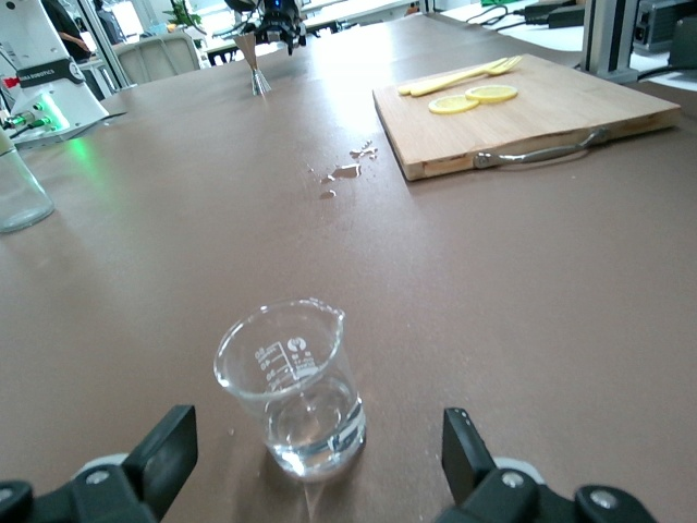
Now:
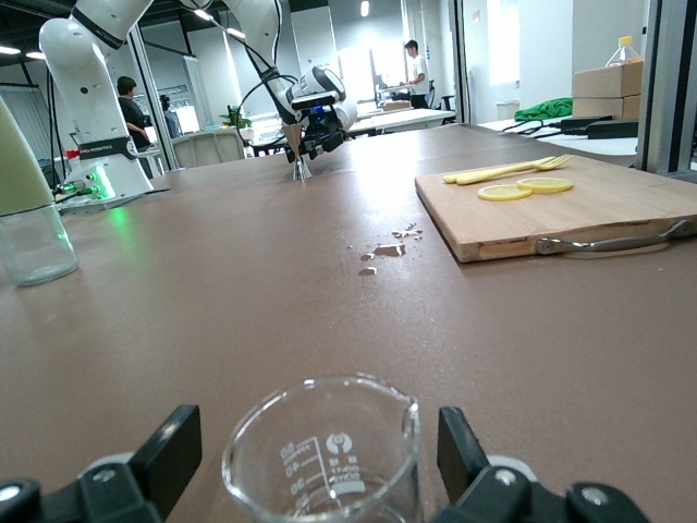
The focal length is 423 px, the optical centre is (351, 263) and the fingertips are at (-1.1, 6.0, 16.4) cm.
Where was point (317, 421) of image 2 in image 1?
[277, 331]
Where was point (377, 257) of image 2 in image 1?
[335, 180]
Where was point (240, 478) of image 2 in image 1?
[227, 376]
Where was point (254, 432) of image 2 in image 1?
[232, 346]
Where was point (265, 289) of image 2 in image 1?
[236, 218]
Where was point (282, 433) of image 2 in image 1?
[252, 343]
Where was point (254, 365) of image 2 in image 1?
[234, 289]
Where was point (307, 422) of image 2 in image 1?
[270, 333]
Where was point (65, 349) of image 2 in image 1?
[68, 289]
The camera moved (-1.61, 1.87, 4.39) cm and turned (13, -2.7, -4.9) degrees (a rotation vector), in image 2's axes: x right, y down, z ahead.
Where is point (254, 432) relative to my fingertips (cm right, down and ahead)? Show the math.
In image 1: (232, 346)
Lens distortion: small, but the shift is too small to rely on once the turn is undone
Depth by eye ≈ 18.4 cm
Right of the camera = (x − centre x) × depth / focal length = (254 − 351) × 18.4 / 423 = -4.2 cm
Down from the camera = (y − centre y) × depth / focal length = (432 − 263) × 18.4 / 423 = 7.4 cm
From the fingertips = (right, down, depth) − fingertips = (-4.2, 7.4, 18.4) − (-1.1, 6.0, 16.4) = (-3.1, 1.4, 2.0) cm
Between the fingers? no
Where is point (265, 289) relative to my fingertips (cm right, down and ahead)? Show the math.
In image 1: (236, 218)
Lens distortion: small, but the shift is too small to rely on once the turn is undone
Depth by eye ≈ 36.3 cm
Right of the camera = (x − centre x) × depth / focal length = (265 − 351) × 36.3 / 423 = -7.4 cm
Down from the camera = (y − centre y) × depth / focal length = (289 − 263) × 36.3 / 423 = 2.2 cm
From the fingertips = (right, down, depth) − fingertips = (-7.4, 2.2, 36.3) − (-1.1, 6.0, 16.4) = (-6.3, -3.8, 19.9) cm
Between the fingers? no
